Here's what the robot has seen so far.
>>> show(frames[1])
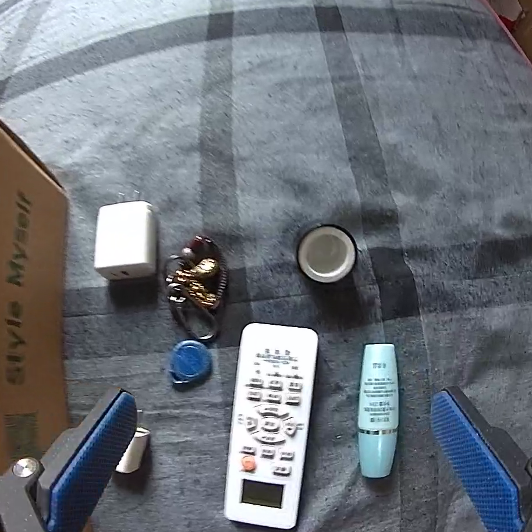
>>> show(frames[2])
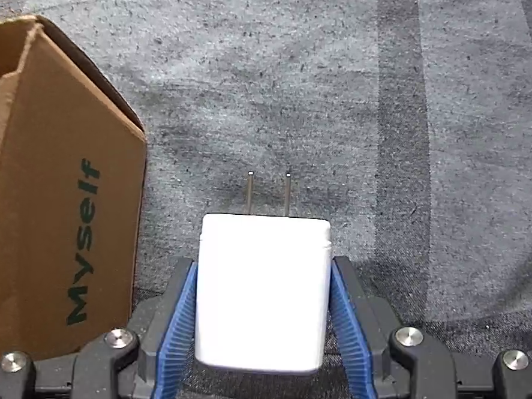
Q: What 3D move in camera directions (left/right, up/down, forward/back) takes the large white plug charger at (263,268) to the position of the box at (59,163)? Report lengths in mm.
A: 70 millimetres to the left; 31 millimetres up; 11 millimetres forward
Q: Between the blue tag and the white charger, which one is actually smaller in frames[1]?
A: the blue tag
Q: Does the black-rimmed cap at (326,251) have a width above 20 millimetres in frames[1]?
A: yes
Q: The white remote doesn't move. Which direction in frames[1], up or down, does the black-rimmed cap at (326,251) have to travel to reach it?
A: down
